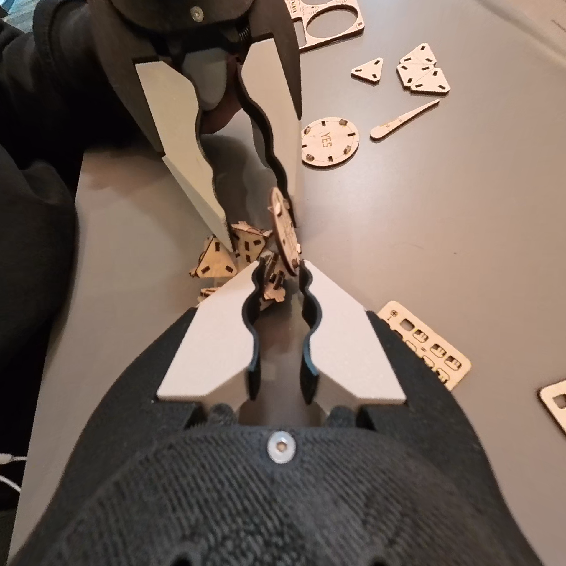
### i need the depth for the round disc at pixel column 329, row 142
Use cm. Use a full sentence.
In camera coordinates, the round disc at pixel column 329, row 142 has a depth of 20.2 centimetres.

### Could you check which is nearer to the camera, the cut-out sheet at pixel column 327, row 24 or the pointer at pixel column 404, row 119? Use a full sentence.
For the cut-out sheet at pixel column 327, row 24 versus the pointer at pixel column 404, row 119, closer to the camera is the pointer.

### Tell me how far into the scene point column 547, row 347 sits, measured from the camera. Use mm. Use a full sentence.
Along the camera's viewing axis, point column 547, row 347 is 129 millimetres out.

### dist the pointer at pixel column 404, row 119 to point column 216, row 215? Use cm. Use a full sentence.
The straight-line distance between the pointer at pixel column 404, row 119 and point column 216, row 215 is 17.3 centimetres.

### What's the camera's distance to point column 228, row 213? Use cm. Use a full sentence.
Point column 228, row 213 appears at a camera distance of 20.4 centimetres.

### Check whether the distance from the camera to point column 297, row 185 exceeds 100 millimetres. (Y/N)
Y.

